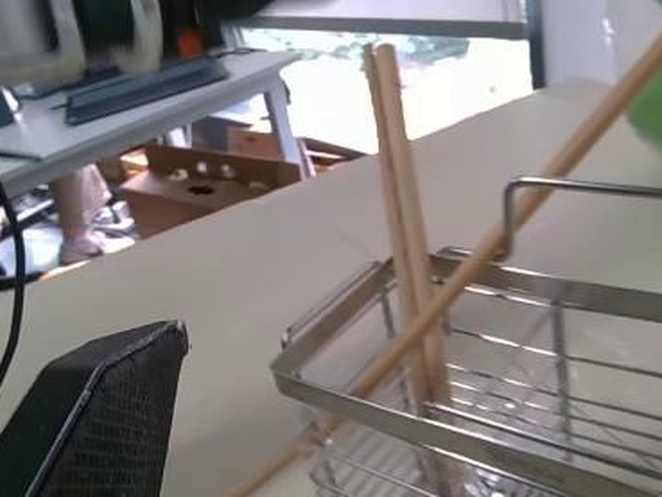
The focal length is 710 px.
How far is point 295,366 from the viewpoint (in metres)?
0.239

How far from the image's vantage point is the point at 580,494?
0.184 m

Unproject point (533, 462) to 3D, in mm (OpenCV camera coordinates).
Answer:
(56, 59, 192)

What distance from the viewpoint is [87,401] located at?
6.9cm

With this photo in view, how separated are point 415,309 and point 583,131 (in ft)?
0.292

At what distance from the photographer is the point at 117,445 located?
74 mm

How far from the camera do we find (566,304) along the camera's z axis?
0.247 meters

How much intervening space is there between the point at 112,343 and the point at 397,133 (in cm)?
20.6

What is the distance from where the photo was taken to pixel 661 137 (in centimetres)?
57.2

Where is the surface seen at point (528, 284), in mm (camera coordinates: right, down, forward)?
(70, 13, 253)

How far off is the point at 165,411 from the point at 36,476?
33 mm

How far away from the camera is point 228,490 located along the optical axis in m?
0.388

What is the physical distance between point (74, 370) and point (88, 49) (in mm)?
279

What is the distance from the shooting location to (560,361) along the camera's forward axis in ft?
0.862

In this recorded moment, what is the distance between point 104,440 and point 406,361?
8.27 inches

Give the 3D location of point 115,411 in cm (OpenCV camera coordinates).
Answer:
(-2.3, 1.7, 7.4)

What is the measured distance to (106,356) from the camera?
0.260ft
